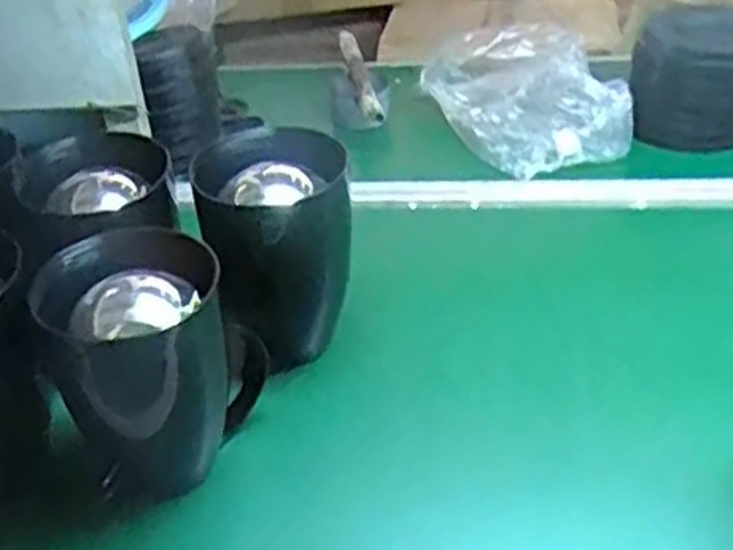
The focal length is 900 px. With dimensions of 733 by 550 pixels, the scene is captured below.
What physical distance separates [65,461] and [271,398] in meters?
0.18

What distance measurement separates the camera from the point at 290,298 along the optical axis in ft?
2.52

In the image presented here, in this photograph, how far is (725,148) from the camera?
112.6 centimetres

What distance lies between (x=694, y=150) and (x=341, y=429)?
61.1cm

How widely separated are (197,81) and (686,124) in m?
0.58

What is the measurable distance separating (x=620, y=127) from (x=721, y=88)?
0.13 meters

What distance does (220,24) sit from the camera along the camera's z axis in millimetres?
1737

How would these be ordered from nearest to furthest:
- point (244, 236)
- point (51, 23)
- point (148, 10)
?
point (244, 236) → point (51, 23) → point (148, 10)

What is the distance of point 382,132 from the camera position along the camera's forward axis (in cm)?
114.4

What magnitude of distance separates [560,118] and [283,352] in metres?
0.48

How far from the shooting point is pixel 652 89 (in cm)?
110.9

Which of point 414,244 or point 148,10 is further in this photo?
point 148,10

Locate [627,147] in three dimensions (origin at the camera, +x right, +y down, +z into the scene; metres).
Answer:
(0.303, -0.149, 1.079)

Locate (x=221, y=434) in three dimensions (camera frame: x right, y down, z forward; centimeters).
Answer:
(-11.9, 13.1, 72.8)

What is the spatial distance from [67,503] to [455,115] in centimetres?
69.2

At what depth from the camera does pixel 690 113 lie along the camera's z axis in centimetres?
110.2

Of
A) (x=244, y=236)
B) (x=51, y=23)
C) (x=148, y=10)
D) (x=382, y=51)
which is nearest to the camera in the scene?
(x=244, y=236)

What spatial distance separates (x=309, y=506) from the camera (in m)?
0.72

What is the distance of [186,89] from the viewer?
3.476 feet

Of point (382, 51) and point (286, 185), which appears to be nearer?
point (286, 185)

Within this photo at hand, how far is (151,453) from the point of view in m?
0.70

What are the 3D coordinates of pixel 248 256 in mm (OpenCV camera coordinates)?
(-95, -15, 723)

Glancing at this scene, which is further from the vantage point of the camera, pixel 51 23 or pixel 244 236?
pixel 51 23
